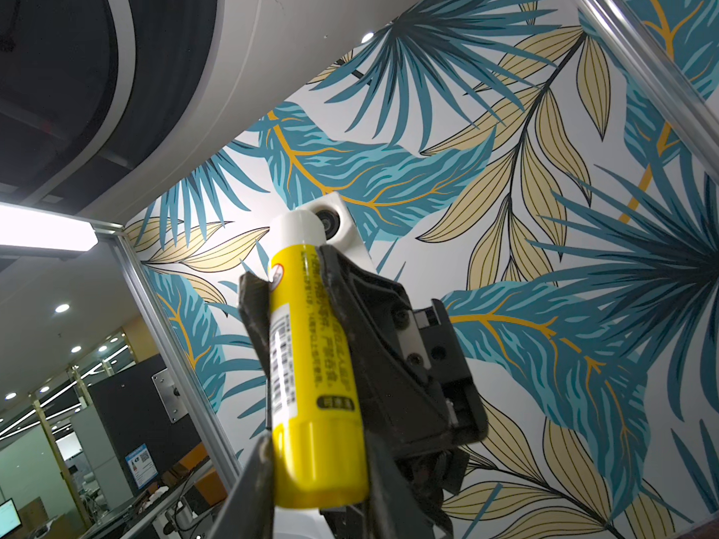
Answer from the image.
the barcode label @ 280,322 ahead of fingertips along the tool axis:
0.8 inches
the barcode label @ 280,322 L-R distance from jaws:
0.5 inches left
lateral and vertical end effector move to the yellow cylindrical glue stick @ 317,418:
0.0 inches left, 0.8 inches up
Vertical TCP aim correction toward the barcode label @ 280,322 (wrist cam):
Up
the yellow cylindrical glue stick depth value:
3.2 inches
